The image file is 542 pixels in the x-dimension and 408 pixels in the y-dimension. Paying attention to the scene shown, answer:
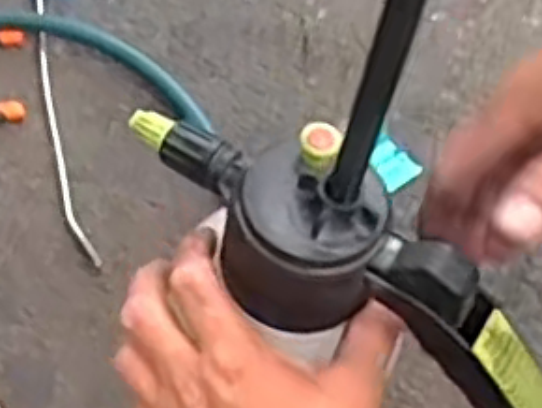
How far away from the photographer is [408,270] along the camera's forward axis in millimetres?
433

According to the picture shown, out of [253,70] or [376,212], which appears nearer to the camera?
[376,212]

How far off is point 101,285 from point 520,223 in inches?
15.78

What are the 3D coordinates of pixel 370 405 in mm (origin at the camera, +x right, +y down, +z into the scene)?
(41, 83, 445)

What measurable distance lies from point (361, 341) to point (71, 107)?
1.350 feet

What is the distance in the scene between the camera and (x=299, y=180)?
44.3cm

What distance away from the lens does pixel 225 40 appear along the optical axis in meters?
0.840

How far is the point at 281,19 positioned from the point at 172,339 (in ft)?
1.431

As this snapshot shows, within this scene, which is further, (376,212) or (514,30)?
(514,30)

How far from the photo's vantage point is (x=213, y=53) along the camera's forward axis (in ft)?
2.741

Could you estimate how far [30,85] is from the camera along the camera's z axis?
82.1cm

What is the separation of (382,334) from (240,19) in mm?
438

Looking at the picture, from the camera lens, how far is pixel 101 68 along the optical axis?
825 mm

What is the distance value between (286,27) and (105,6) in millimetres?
149

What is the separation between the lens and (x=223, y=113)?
2.650 feet

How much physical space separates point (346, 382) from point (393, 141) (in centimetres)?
35.9

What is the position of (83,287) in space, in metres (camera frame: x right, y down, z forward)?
(-0.131, 0.058, 0.735)

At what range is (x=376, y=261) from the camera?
442 millimetres

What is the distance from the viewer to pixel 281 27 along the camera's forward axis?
842mm

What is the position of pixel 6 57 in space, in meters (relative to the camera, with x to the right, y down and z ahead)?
(-0.212, -0.118, 0.836)
